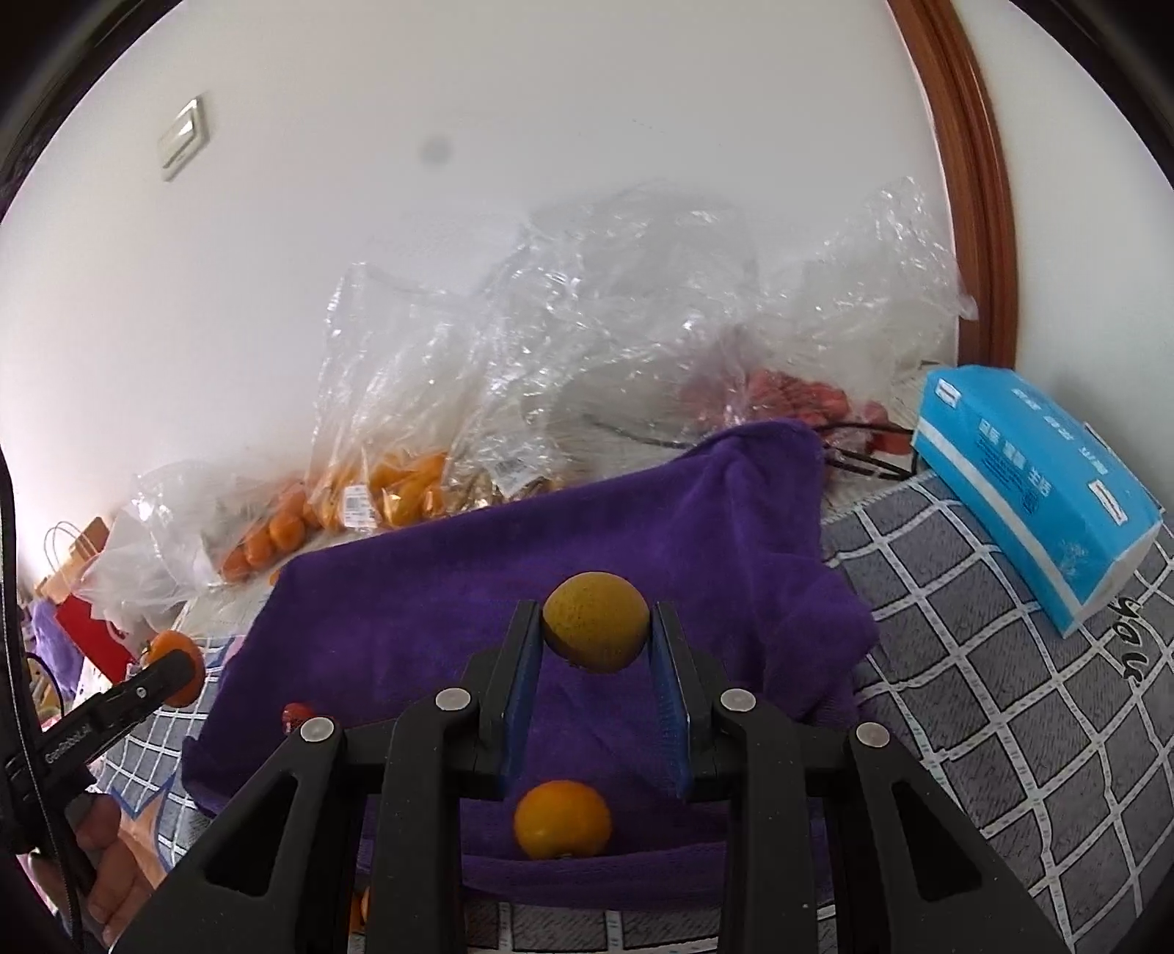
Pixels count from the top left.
**Question:** Does the width of the round yellow-brown fruit @ (596,624) exceed 1 centimetre?
**Answer:** Yes.

**Question:** How far from the round yellow-brown fruit @ (596,624) is the orange @ (562,819) in centimeters? Reply in plain English.
**Answer:** The distance of the orange @ (562,819) from the round yellow-brown fruit @ (596,624) is about 7.5 centimetres.

**Question:** How far into the scene is the round yellow-brown fruit @ (596,624), counting from the camera in centimeters? Reply in plain English.
**Answer:** From the look of it, the round yellow-brown fruit @ (596,624) is 10.7 centimetres from the camera.

**Question:** depth from camera for the orange @ (562,819)
(Unit: centimeters) Reply in plain English.
**Answer:** The orange @ (562,819) sits 12.0 centimetres from the camera.

